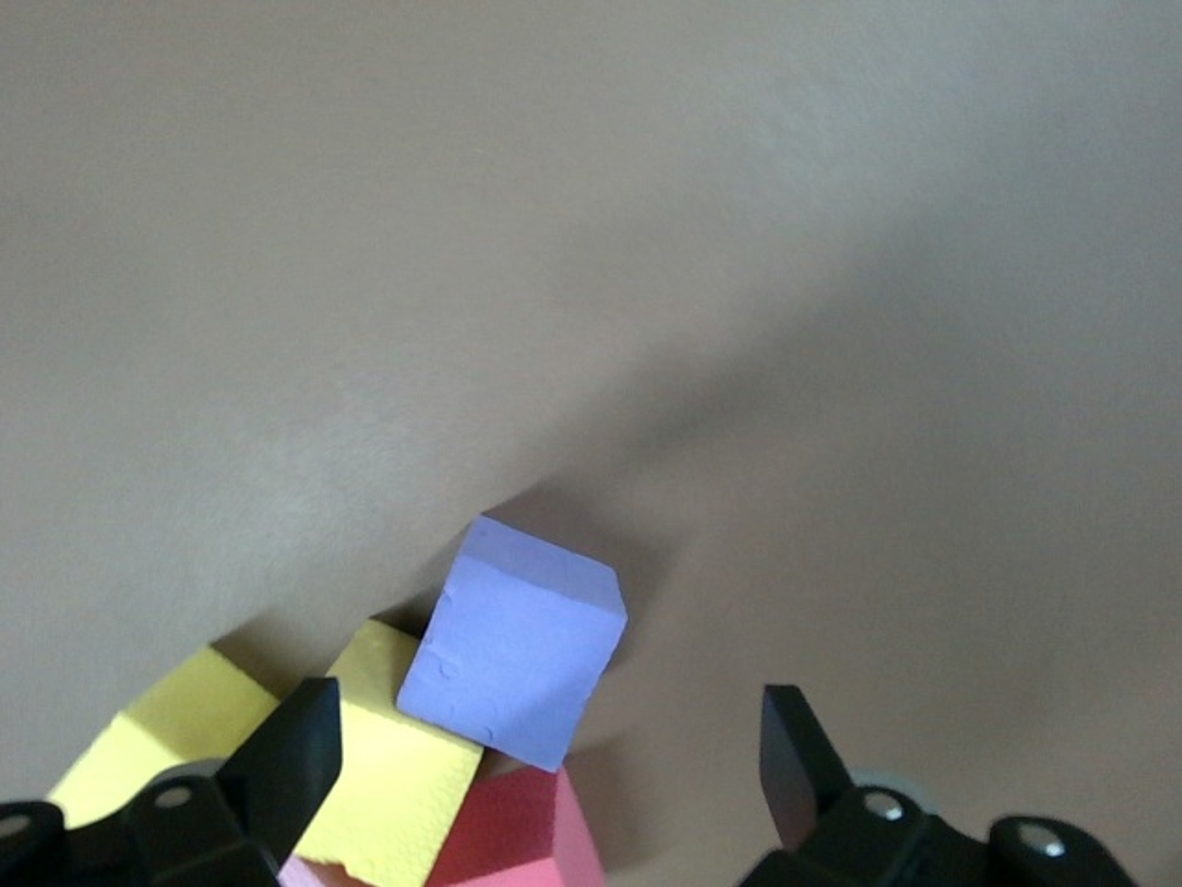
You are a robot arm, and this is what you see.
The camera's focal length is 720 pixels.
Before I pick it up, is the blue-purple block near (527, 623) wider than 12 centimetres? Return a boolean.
False
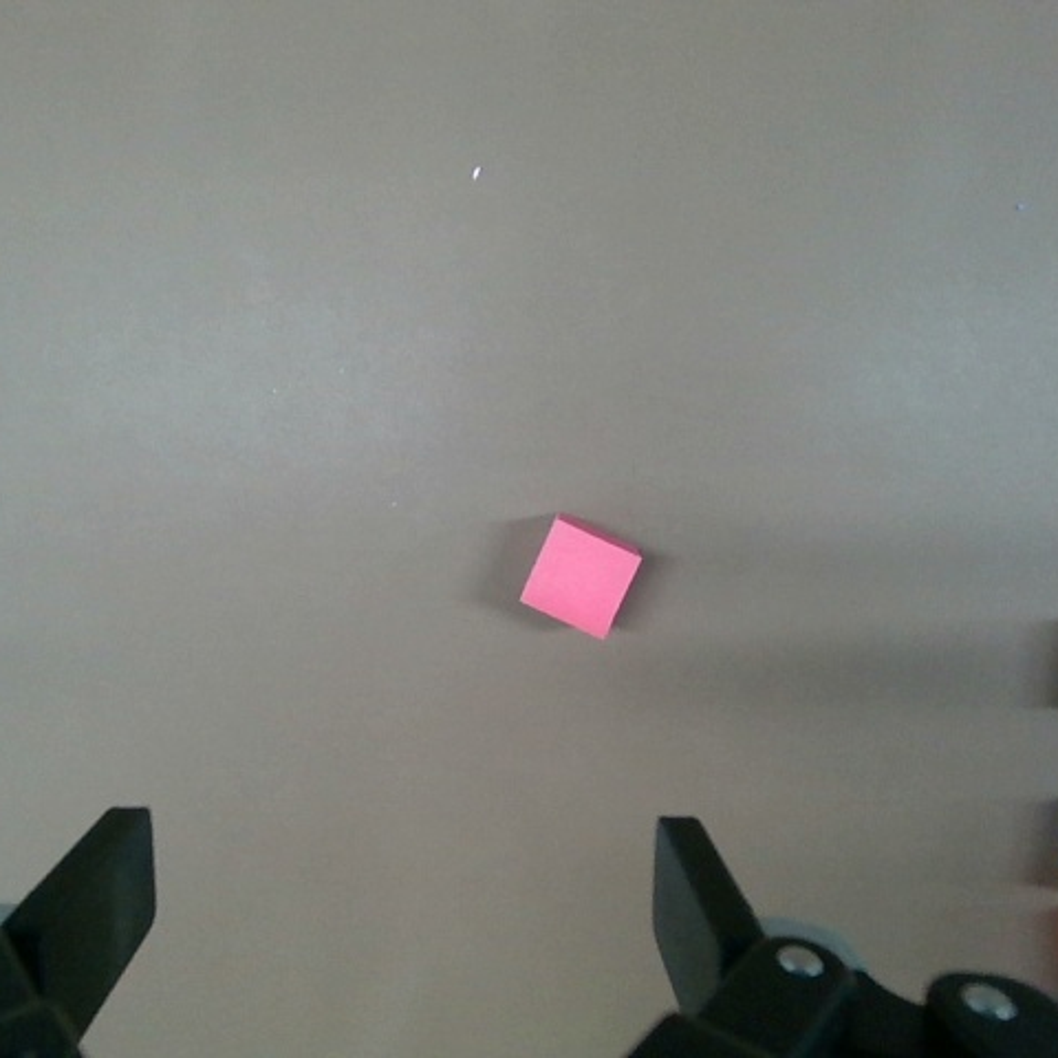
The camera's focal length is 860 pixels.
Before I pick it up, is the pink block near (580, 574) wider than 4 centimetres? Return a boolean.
True
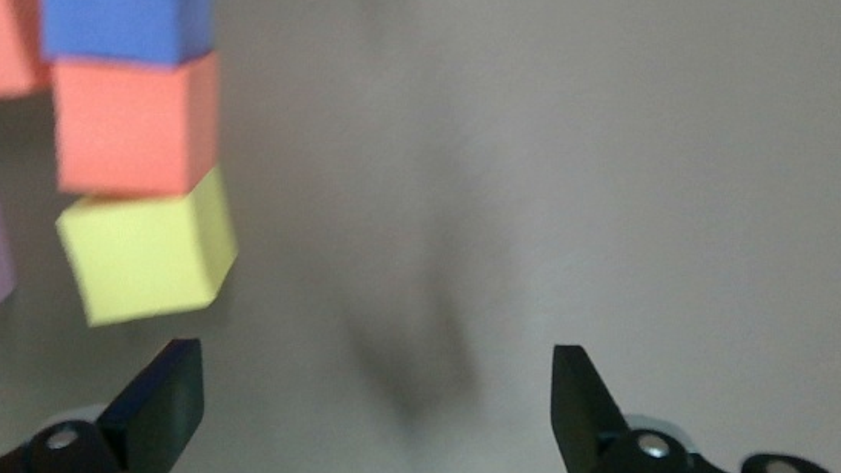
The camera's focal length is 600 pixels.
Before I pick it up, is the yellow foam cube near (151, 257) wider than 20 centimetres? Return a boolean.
False
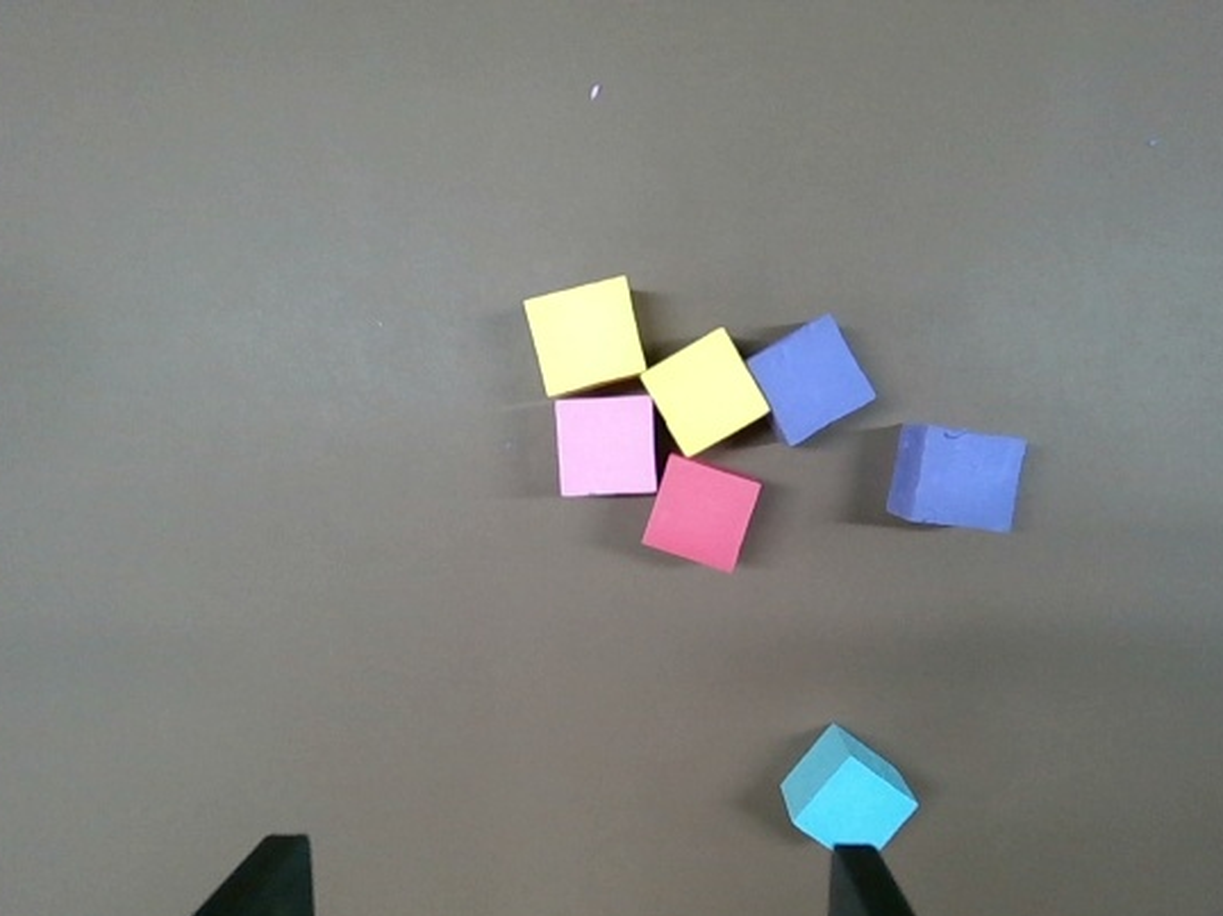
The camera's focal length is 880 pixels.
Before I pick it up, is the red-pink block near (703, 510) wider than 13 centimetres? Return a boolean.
False
